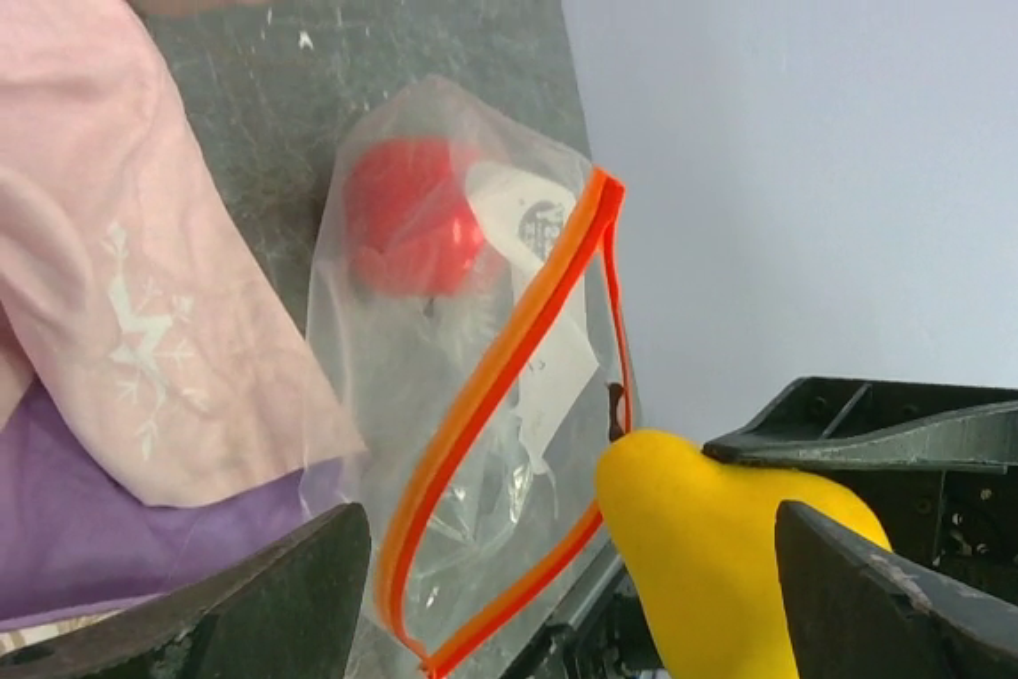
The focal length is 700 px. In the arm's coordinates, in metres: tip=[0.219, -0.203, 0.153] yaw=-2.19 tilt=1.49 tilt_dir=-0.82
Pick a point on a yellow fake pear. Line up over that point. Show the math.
Yellow fake pear: at (688, 516)
Going straight down, the gripper lands at: (112, 585)
Error right in the image: about 0.035 m
Error up in the image: about 0.009 m
Image right, in the arm's axes = (cos(yaw), sin(yaw)) = (cos(-2.19), sin(-2.19)) = (-0.580, -0.814)
Image up, in the arm's axes = (-sin(yaw), cos(yaw)) = (0.814, -0.580)
Move = error right * image right + error up * image up = 0.035 * (-0.580, -0.814) + 0.009 * (0.814, -0.580) = (-0.013, -0.034) m
Target = tip + move = (0.219, -0.203) + (-0.013, -0.034) = (0.206, -0.237) m
Length of the move = sqrt((-0.013)^2 + (-0.034)^2) = 0.036 m
Lined up to begin with (within 0.02 m)? 0.036 >= 0.02, so no
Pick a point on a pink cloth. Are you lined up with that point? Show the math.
Pink cloth: at (174, 365)
Going straight down, the gripper lands at: (112, 585)
Error right in the image: about -0.007 m (measured in the arm's xy plane; from this camera angle, the point appears right of the landing spot)
Error up in the image: about 0.069 m
Image right, in the arm's axes = (cos(yaw), sin(yaw)) = (cos(-2.19), sin(-2.19)) = (-0.580, -0.814)
Image up, in the arm's axes = (-sin(yaw), cos(yaw)) = (0.814, -0.580)
Move = error right * image right + error up * image up = -0.007 * (-0.580, -0.814) + 0.069 * (0.814, -0.580) = (0.060, -0.034) m
Target = tip + move = (0.219, -0.203) + (0.060, -0.034) = (0.279, -0.237) m
Length of the move = sqrt(0.060^2 + (-0.034)^2) = 0.069 m
Lined up (within 0.02 m)? 0.069 >= 0.02, so no
